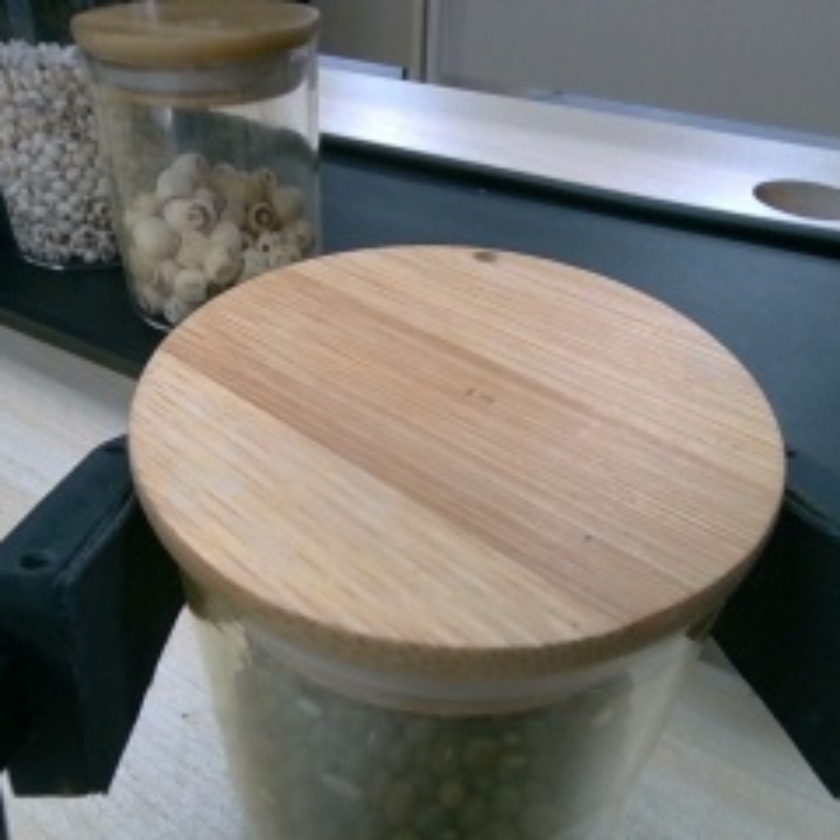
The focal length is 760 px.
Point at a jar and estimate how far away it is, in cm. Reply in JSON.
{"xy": [197, 61], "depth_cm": 21.4}
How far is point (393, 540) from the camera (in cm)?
6.7
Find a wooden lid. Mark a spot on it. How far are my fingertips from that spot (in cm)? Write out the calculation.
Where the fingertips would meet: at (430, 464), depth ≈ 11.2 cm
Wooden lid: at (456, 446), depth ≈ 7.7 cm
Ahead = object depth - fingertip depth = 7.7 - 11.2 = -3.5 cm
Right of the fingertips ≈ 0.0 cm
Down from the fingertips ≈ -0.4 cm
Distance = √(ahead² + right² + down²) = √((-3.5)² + 0.0² + (-0.4)²) = 3.5 cm
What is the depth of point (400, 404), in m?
0.082
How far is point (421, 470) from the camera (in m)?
0.074
